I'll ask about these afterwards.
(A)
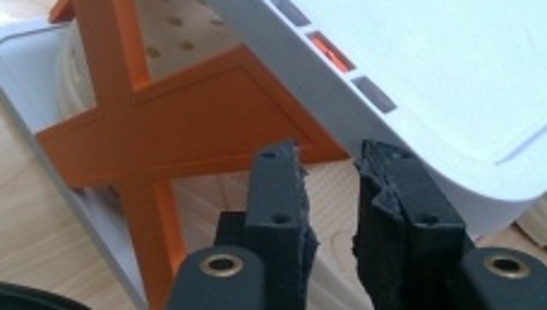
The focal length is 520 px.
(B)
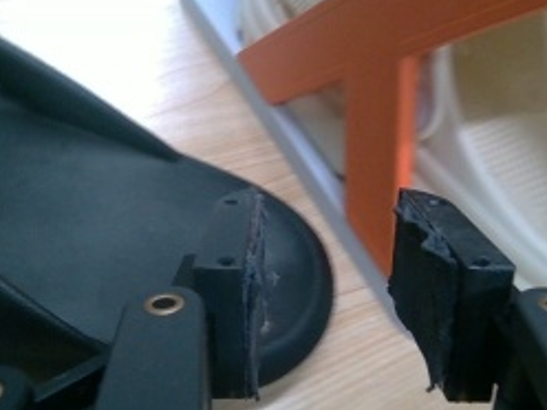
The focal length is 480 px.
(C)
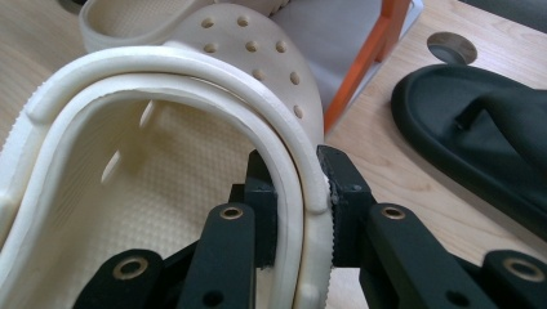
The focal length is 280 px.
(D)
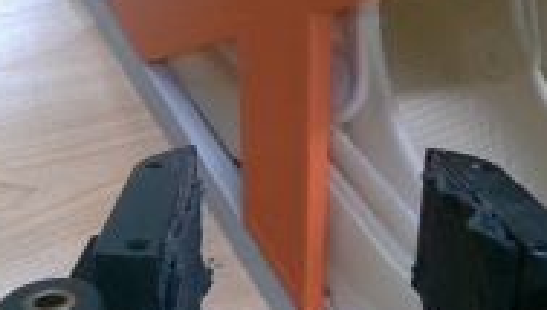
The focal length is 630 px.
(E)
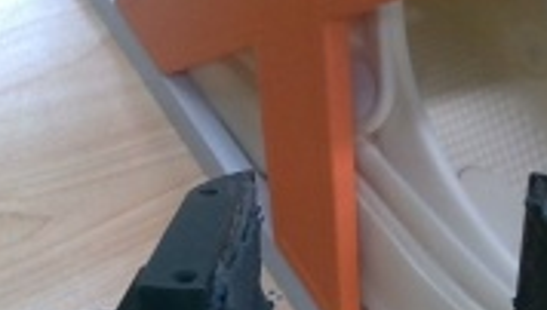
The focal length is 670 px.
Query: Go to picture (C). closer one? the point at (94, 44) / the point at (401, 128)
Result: The point at (94, 44).
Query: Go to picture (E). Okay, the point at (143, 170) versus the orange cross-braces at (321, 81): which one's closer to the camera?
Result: The orange cross-braces at (321, 81).
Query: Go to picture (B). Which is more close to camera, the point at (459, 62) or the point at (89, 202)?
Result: The point at (89, 202).
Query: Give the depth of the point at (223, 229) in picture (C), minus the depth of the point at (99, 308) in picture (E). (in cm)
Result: -12.3 centimetres.
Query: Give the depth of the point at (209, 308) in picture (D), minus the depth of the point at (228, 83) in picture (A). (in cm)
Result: 7.0 centimetres.
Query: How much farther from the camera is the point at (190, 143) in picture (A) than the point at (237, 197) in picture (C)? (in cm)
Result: 6.8 centimetres.
